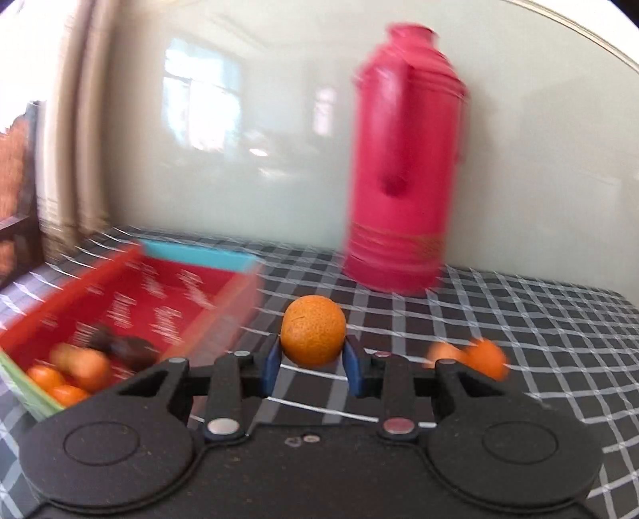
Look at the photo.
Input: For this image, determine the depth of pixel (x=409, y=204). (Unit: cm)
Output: 32.5 cm from the camera.
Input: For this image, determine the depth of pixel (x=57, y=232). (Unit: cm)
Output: 47.0 cm from the camera.
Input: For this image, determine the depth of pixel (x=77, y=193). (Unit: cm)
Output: 48.9 cm from the camera.
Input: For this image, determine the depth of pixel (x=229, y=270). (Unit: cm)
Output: 31.3 cm from the camera.
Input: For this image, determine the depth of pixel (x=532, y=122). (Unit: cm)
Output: 34.8 cm from the camera.
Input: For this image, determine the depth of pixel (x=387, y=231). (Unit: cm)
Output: 34.5 cm from the camera.
